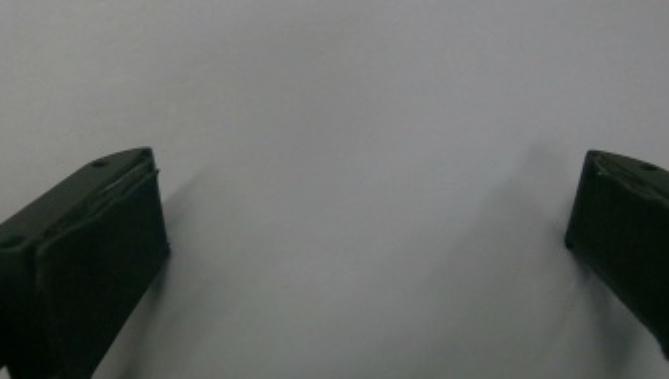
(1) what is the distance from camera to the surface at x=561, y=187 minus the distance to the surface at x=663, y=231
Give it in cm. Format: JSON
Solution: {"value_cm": 3.7}
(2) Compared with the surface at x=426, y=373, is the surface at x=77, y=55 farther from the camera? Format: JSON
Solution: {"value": true}
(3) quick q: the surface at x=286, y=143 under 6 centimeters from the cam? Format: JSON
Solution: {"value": false}
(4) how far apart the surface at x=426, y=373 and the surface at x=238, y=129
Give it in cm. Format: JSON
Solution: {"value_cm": 7.1}
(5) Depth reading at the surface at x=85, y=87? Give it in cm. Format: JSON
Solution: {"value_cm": 11.2}
